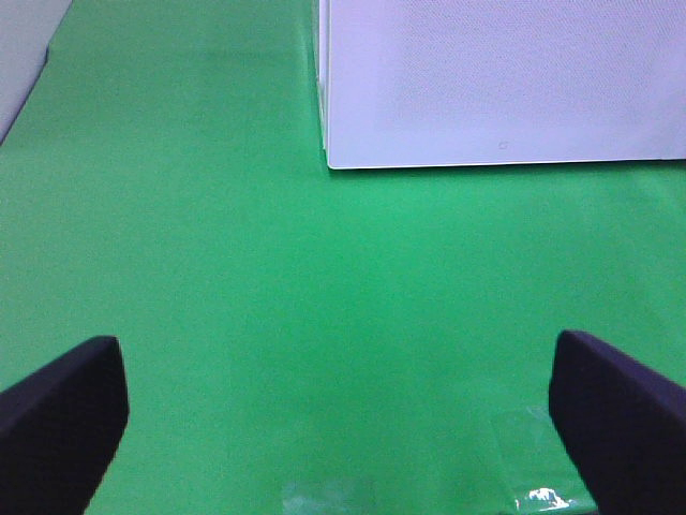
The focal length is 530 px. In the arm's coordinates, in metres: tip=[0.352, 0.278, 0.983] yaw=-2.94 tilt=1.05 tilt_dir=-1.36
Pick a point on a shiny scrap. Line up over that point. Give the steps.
Shiny scrap: pixel (536, 499)
Where the gripper would land: below the image
Error right in the image ≈ 0.133 m
Error up in the image ≈ 0.034 m
Image right, in the arm's axes = (cos(yaw), sin(yaw)) = (cos(-2.94), sin(-2.94)) = (-0.980, -0.200)
Image up, in the arm's axes = (-sin(yaw), cos(yaw)) = (0.200, -0.980)
Move = error right · image right + error up · image up = 0.133 · (-0.980, -0.200) + 0.034 · (0.200, -0.980) = (-0.124, -0.060) m
Target = tip + move = (0.352, 0.278) + (-0.124, -0.060) = (0.228, 0.218) m
Distance to move = √((-0.124)² + (-0.060)²) = 0.138 m
Already lined up (within 0.02 m)? 0.138 ≥ 0.02, so no
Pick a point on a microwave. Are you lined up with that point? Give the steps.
Microwave: pixel (504, 97)
Where the gripper would land: below the image
Error right in the image ≈ 0.153 m
Error up in the image ≈ 0.354 m
Image right, in the arm's axes = (cos(yaw), sin(yaw)) = (cos(-2.94), sin(-2.94)) = (-0.980, -0.200)
Image up, in the arm's axes = (-sin(yaw), cos(yaw)) = (0.200, -0.980)
Move = error right · image right + error up · image up = 0.153 · (-0.980, -0.200) + 0.354 · (0.200, -0.980) = (-0.079, -0.378) m
Target = tip + move = (0.352, 0.278) + (-0.079, -0.378) = (0.273, -0.100) m
Distance to move = √((-0.079)² + (-0.378)²) = 0.386 m
Lined up (within 0.02 m)? 0.386 ≥ 0.02, so no
